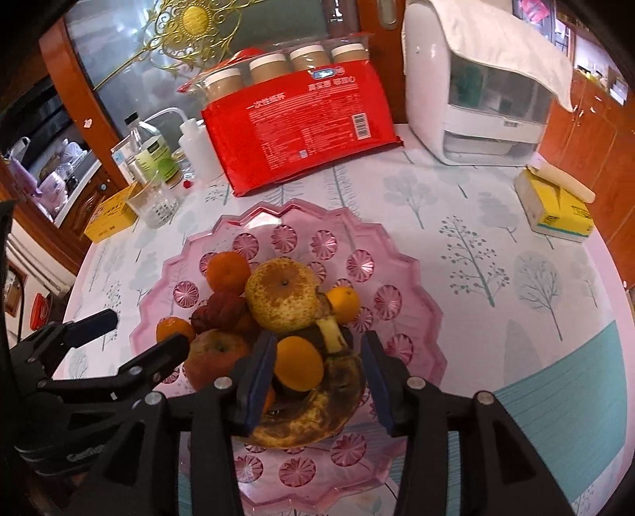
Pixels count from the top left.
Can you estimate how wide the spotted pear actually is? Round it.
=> Approx. 7 cm
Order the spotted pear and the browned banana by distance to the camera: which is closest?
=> The browned banana
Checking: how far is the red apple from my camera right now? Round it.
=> Approx. 18 cm
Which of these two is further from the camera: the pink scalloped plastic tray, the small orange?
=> The pink scalloped plastic tray
